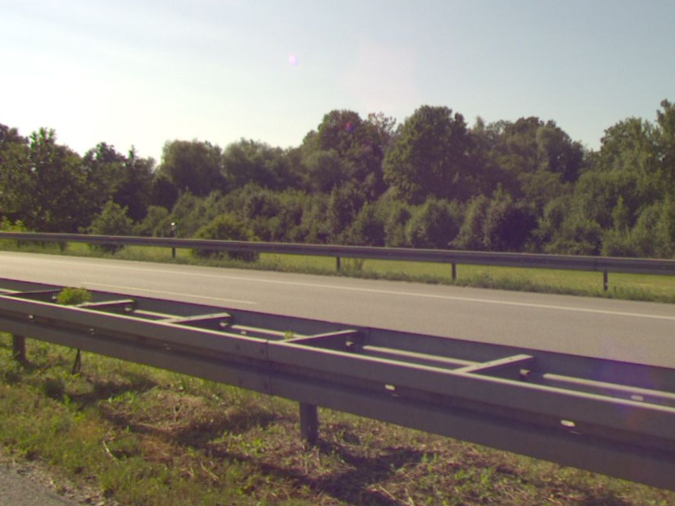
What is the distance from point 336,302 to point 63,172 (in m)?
34.6

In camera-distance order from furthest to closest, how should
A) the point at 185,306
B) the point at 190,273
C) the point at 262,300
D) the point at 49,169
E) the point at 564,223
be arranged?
the point at 564,223
the point at 49,169
the point at 190,273
the point at 262,300
the point at 185,306

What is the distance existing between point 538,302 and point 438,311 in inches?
114

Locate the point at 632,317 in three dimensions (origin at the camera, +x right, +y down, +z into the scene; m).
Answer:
(4.57, 0.97, 12.22)

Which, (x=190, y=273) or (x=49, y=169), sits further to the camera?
(x=49, y=169)

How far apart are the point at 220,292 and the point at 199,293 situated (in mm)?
539

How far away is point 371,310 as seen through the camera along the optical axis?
13082mm

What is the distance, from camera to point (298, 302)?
46.5 ft

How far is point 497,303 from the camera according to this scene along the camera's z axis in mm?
14452

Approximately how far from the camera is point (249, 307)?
1320 centimetres

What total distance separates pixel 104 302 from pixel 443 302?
19.1 feet

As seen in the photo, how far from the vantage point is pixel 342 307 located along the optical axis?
13.3 metres

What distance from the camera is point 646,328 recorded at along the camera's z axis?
35.5ft

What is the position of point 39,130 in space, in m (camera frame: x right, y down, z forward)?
(-15.80, -6.43, 44.02)

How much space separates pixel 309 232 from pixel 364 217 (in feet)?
32.3

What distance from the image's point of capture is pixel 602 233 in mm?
50504

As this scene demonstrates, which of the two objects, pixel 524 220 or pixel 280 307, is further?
pixel 524 220

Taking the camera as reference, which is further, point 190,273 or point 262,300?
point 190,273

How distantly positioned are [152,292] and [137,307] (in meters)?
2.97

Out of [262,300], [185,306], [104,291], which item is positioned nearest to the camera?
[185,306]

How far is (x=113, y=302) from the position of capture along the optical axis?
45.8ft

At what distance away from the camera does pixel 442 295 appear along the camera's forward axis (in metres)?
15.9

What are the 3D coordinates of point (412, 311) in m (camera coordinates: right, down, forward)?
(1.24, 0.90, 13.10)
